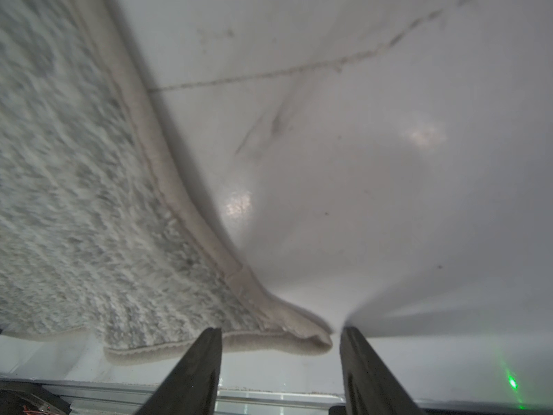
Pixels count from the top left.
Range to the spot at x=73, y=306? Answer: Depth: 13.8 cm.
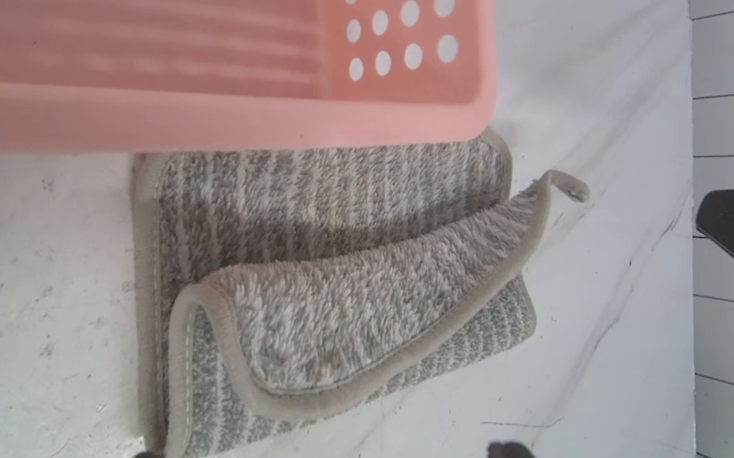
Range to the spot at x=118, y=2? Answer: Depth: 16.1 cm.
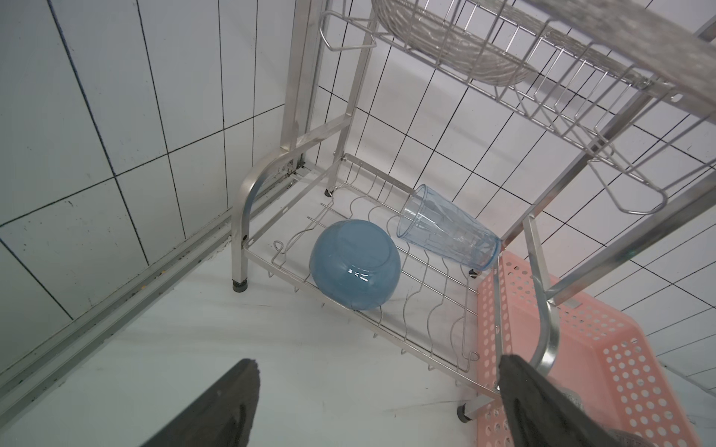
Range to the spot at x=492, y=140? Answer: Depth: 41.8 cm.
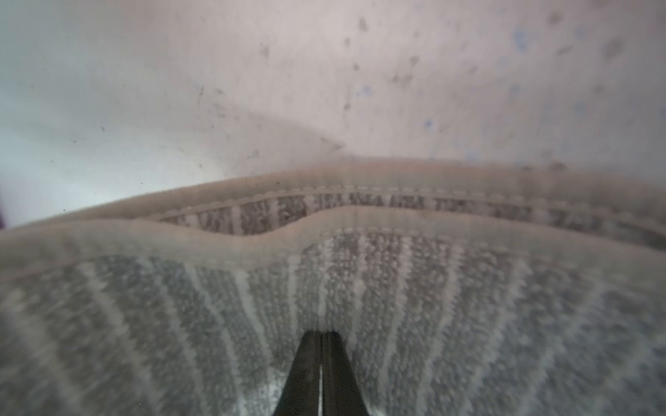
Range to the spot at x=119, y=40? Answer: Depth: 9.4 cm.
